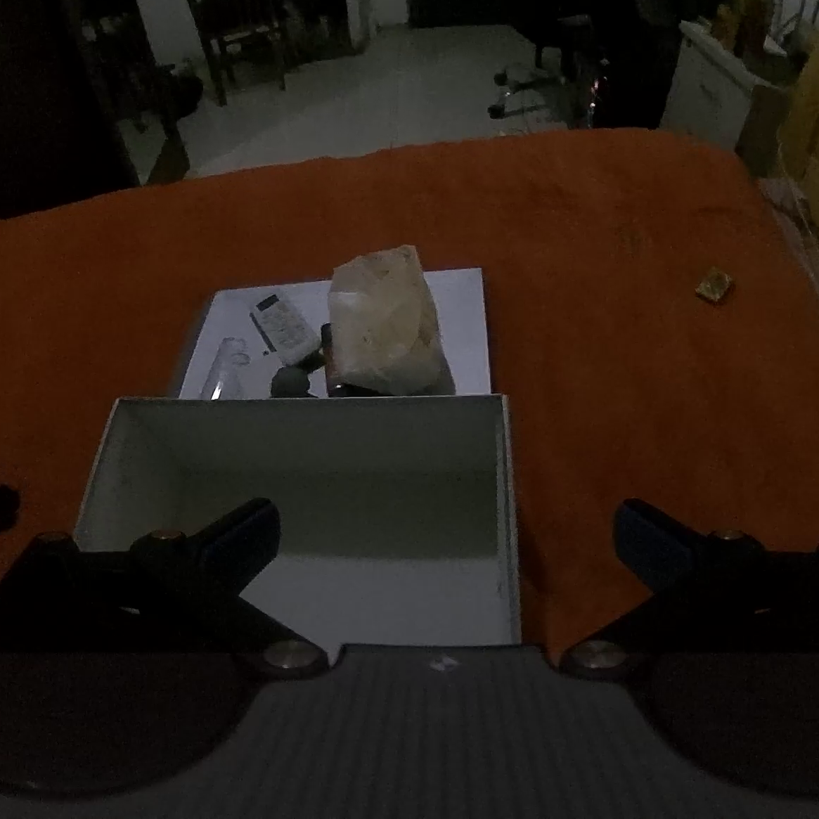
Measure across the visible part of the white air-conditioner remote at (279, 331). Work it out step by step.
True size ≈ 5.9 cm
Endpoints: (266, 344), (300, 313)
Size in pixels = sqrt((300 - 266)^2 + (344 - 313)^2) = 46 px
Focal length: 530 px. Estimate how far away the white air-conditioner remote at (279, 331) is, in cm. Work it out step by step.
Distance from the camera = focal length * true size / size in pixels = 530 * 5.9 / 46 = 68.0 cm
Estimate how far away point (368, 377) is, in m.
0.499
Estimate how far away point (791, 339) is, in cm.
62.5
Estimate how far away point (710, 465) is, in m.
0.530
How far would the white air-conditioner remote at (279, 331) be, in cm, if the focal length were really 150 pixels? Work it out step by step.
Distance from the camera = focal length * true size / size in pixels = 150 * 5.9 / 46 = 19.2 cm
